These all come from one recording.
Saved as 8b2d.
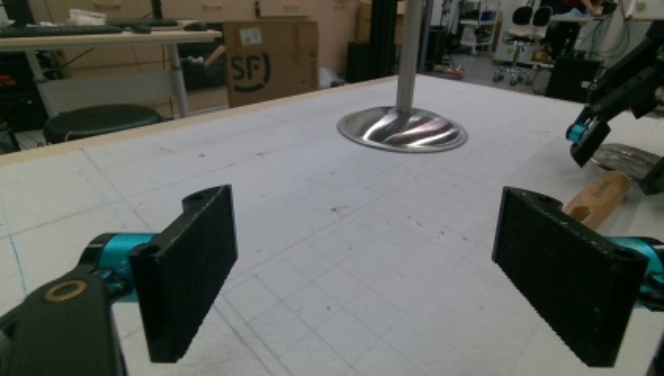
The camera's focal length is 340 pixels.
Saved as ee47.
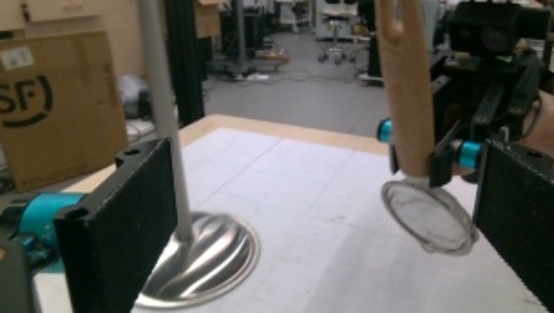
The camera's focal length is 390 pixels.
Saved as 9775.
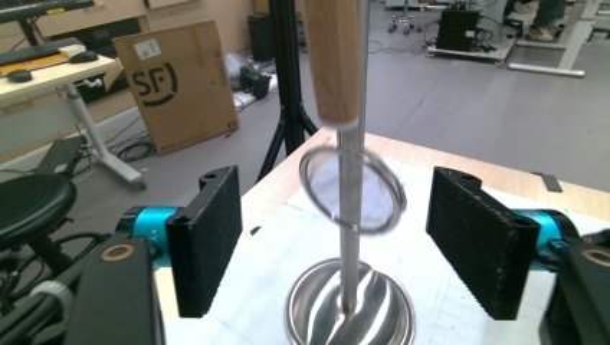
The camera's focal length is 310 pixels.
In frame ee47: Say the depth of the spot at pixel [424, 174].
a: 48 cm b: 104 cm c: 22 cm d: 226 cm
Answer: c
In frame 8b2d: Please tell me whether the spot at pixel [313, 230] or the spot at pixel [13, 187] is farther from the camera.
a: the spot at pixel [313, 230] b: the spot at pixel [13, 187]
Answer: b
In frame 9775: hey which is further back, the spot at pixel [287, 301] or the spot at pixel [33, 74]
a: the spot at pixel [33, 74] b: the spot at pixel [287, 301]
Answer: a
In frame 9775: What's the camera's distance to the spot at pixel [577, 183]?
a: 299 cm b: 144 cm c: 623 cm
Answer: b
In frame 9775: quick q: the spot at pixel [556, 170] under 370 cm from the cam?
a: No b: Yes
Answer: b
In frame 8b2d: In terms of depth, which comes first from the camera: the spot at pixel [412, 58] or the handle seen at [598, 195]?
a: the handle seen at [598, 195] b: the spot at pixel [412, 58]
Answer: a
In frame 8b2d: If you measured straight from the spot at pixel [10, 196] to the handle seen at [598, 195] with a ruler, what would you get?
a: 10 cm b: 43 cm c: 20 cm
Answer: b
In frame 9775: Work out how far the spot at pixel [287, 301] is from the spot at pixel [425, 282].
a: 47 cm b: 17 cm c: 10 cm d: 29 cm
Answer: b
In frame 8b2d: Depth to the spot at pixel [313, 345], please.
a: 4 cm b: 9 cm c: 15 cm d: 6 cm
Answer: c
